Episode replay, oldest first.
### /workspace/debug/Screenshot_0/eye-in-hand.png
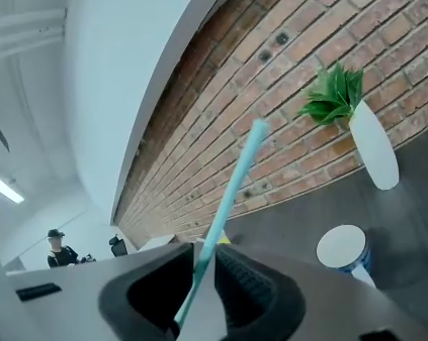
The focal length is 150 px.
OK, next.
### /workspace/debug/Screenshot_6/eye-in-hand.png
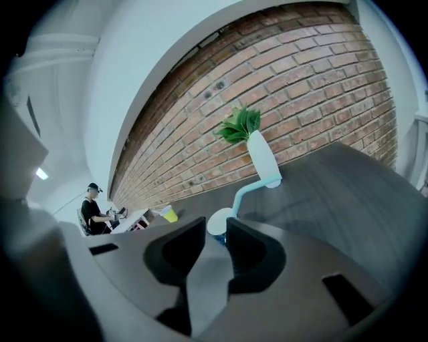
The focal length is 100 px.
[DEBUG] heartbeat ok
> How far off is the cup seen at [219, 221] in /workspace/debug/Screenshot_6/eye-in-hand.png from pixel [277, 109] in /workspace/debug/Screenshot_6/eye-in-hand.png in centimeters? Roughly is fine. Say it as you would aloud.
Forty-six centimetres
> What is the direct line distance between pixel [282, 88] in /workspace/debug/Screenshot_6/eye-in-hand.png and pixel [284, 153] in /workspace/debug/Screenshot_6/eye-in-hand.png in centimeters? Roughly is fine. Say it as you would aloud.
Twenty-eight centimetres
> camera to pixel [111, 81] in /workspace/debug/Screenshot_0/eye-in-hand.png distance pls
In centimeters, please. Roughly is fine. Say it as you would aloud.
Sixty-two centimetres
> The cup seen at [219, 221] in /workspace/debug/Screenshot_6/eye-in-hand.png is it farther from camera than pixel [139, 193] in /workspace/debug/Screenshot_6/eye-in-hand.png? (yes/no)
No
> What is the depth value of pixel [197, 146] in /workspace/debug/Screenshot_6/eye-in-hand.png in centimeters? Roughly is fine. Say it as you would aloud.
Fifty-four centimetres
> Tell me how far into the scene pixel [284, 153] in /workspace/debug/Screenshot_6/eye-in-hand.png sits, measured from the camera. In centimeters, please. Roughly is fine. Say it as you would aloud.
Forty centimetres
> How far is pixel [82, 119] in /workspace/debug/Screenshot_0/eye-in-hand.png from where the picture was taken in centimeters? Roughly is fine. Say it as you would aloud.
One hundred eleven centimetres
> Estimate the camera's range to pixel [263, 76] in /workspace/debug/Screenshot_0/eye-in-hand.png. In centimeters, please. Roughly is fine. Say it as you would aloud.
Forty-two centimetres
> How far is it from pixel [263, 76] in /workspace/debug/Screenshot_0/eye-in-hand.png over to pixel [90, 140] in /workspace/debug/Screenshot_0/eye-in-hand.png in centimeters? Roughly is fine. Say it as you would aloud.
One hundred fifty-five centimetres
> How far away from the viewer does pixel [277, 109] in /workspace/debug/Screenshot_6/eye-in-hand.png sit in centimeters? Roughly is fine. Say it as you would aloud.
Thirty-four centimetres
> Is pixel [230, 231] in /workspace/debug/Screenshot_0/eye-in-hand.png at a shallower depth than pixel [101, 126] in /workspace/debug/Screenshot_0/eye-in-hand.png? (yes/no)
Yes
